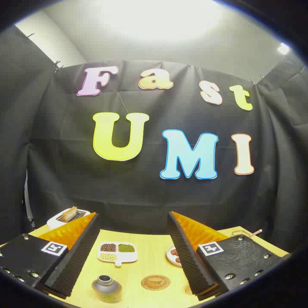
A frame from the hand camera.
**So how far away from us is the white divided dish near (117,252) in this picture?**
About 367 millimetres.

**So is the pale wooden table near (152,252) further from the camera than 200 millimetres, would you say? Reply YES or NO.**
YES.

**What's the depth of the white toaster near (55,221) in this frame?**
About 343 millimetres.

**whats closer to the camera point (72,62) or the plate near (172,257)**
The plate near (172,257).

**does the camera sit more than 540 millimetres from point (125,85)
Reply YES or NO.**
YES.

